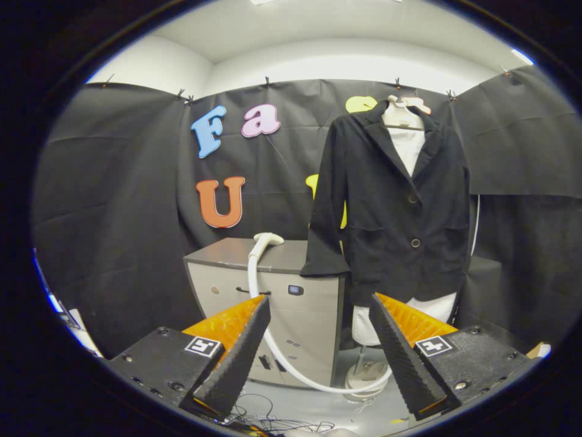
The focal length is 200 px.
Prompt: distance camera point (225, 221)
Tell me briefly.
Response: It's about 38.6in away.

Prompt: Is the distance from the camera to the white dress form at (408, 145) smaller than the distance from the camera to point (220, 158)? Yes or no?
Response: Yes.

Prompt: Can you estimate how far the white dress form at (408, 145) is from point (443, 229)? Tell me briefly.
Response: They're about 11.2in apart.

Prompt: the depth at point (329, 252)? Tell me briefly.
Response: I'd estimate 20.0in.

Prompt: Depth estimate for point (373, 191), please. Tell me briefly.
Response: It's 17.5in away.

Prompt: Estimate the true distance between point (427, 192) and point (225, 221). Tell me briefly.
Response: Around 35.6in.

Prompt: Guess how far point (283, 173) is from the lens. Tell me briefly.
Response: It's about 35.9in away.

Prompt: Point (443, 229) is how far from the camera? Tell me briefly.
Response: Close to 15.8in.

